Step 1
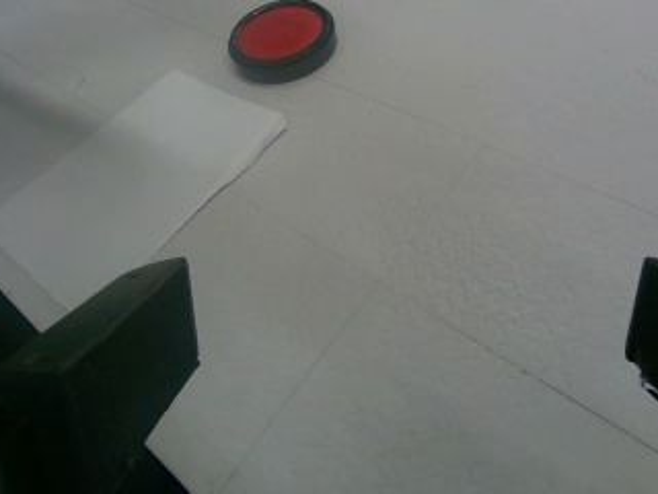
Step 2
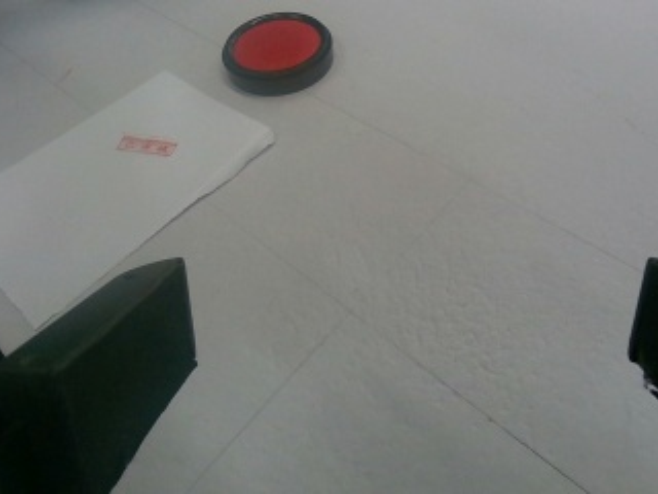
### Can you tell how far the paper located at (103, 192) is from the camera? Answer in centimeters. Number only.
24.7

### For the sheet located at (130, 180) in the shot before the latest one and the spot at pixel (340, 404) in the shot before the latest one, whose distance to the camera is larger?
sheet located at (130, 180) in the shot before the latest one

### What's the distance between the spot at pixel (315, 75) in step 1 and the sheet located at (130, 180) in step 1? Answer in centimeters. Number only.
12.3

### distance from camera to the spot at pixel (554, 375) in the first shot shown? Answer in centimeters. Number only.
15.8

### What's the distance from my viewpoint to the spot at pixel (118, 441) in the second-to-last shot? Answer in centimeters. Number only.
6.7

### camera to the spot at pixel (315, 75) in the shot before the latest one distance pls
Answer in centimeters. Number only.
27.4

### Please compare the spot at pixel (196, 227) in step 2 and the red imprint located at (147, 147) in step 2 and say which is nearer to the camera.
spot at pixel (196, 227) in step 2

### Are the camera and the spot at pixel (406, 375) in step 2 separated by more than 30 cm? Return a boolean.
False

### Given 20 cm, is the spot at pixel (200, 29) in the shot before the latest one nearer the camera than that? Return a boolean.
False

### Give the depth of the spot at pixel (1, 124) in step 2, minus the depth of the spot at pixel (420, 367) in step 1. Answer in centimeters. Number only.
11.9

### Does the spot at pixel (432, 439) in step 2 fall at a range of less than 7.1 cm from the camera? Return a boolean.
False

